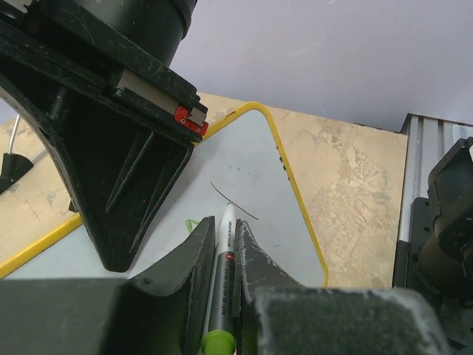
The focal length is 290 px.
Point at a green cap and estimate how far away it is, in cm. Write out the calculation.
Position in the image: (217, 342)
Opposite edges: (201, 342), (235, 342)
Size in the image = 235 - 201 = 34 px
Physical size ~ 1.0 cm
Depth = focal length * physical size / size in the image = 290 * 1.0 / 34 = 8.5 cm
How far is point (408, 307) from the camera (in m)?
0.03
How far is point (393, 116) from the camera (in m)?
0.51
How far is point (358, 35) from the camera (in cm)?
44.2
